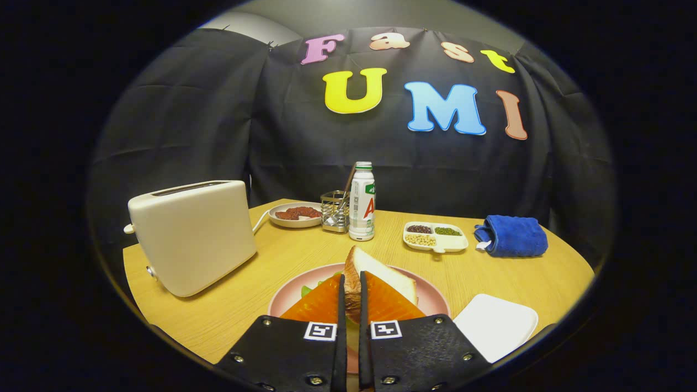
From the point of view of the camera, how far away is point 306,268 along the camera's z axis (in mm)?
290

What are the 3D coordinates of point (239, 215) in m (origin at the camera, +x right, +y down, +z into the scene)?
(-0.181, 0.035, 0.260)

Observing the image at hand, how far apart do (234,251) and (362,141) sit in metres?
0.669

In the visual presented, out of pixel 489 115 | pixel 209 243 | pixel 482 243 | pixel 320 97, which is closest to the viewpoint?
pixel 209 243

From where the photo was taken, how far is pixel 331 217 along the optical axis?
0.464 m

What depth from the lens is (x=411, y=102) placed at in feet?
2.162

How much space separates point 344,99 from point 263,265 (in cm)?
82.1

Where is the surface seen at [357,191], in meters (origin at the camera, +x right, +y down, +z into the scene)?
(0.020, -0.012, 0.393)

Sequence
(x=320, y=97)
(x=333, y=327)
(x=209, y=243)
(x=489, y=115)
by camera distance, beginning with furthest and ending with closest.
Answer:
(x=320, y=97) > (x=489, y=115) > (x=209, y=243) > (x=333, y=327)

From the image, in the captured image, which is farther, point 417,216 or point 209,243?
point 417,216

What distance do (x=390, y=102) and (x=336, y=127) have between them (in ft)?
0.910

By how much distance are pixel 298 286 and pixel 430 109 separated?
83.1cm

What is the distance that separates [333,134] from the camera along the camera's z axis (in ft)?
2.531

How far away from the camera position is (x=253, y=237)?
292 millimetres

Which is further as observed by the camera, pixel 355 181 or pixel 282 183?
pixel 282 183

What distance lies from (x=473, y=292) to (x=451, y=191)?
55.7 cm

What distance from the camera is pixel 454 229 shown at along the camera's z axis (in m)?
0.433

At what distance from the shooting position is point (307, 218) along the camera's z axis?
0.537m

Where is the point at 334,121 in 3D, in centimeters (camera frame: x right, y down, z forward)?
(-6.8, -39.3, 76.2)

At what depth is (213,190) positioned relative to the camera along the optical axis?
20.7 cm

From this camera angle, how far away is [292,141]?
82.8 centimetres

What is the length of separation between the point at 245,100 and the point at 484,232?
4.193 feet
